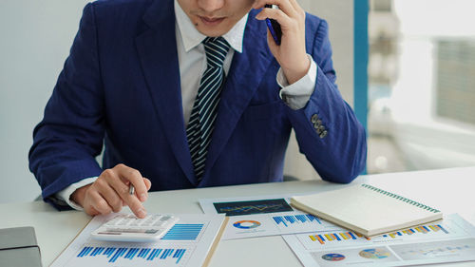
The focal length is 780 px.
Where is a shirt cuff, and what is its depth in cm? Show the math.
Location: (298, 87)
Edge pixels: (285, 103), (315, 63)
Apparent span = sqrt((315 - 285)**2 + (103 - 63)**2) = 50 px
Real span ~ 9.4 cm
Distance from the camera = focal length * real span / apparent span = 780 * 9.4 / 50 = 146.6 cm
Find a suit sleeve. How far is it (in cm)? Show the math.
Location: (72, 118)
Edge pixels: (53, 203), (91, 4)
Apparent span = sqrt((91 - 53)**2 + (203 - 4)**2) = 203 px
Real span ~ 41.1 cm
Distance from the camera = focal length * real span / apparent span = 780 * 41.1 / 203 = 157.9 cm
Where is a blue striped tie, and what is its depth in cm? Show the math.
Location: (207, 104)
Edge pixels: (198, 180), (218, 37)
Apparent span = sqrt((218 - 198)**2 + (180 - 37)**2) = 144 px
Real span ~ 29.1 cm
Distance from the camera = focal length * real span / apparent span = 780 * 29.1 / 144 = 157.6 cm
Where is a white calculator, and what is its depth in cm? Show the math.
Location: (135, 228)
Edge pixels: (91, 233), (178, 220)
Apparent span = sqrt((178 - 91)**2 + (233 - 220)**2) = 88 px
Real span ~ 13.5 cm
Distance from the camera = focal length * real span / apparent span = 780 * 13.5 / 88 = 119.7 cm
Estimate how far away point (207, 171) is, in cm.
156.4
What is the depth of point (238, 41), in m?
1.589
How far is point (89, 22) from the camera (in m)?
1.616
